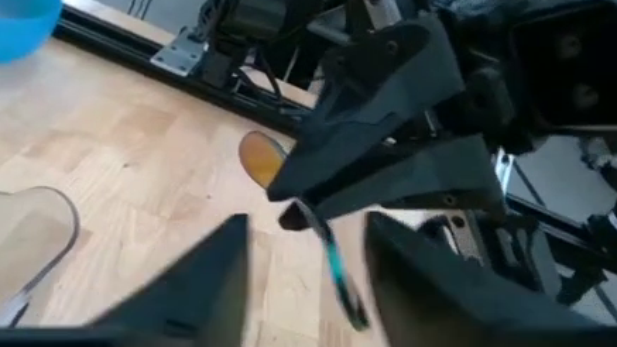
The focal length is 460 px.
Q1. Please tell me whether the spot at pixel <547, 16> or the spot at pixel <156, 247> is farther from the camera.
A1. the spot at pixel <156, 247>

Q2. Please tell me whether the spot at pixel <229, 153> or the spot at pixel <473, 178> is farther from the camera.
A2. the spot at pixel <229, 153>

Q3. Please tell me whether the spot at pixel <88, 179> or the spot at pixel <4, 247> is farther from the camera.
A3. the spot at pixel <88, 179>

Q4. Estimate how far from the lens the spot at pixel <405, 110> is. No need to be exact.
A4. 16 cm

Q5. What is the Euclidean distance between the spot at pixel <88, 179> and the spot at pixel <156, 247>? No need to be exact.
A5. 9 cm

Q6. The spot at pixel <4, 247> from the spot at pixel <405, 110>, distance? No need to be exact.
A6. 28 cm

